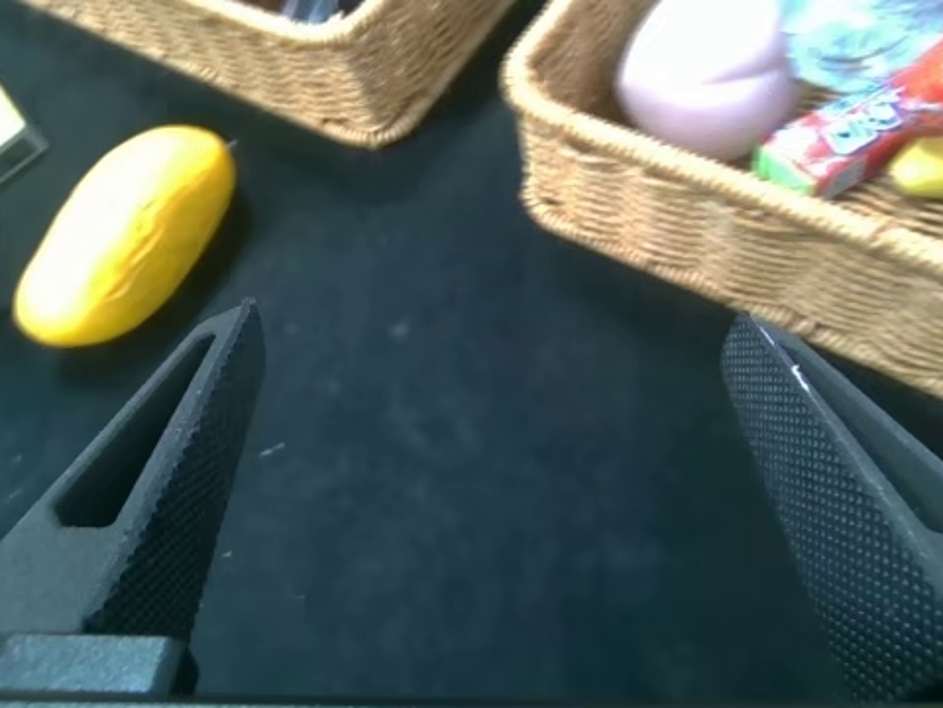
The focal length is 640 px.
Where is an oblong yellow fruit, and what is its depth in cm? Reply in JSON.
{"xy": [142, 213], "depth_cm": 27.6}
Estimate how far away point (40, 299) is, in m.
0.275
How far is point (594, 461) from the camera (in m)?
0.228
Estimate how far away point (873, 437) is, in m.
0.092
